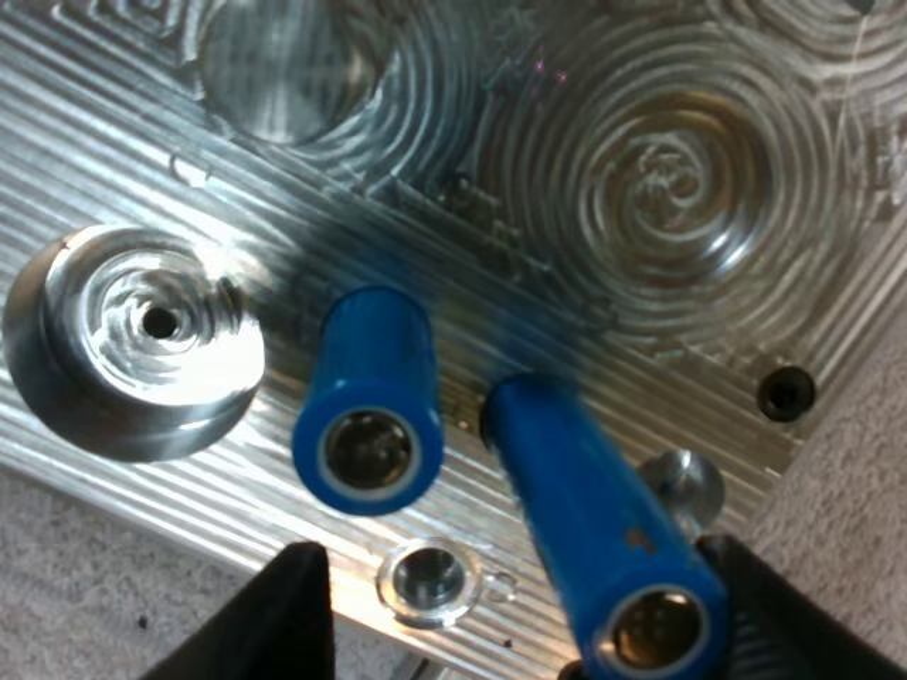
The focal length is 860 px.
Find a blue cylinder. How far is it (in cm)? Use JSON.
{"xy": [644, 602], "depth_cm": 9.5}
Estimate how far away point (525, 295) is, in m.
0.145
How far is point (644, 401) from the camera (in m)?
0.152
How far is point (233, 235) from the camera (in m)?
0.136
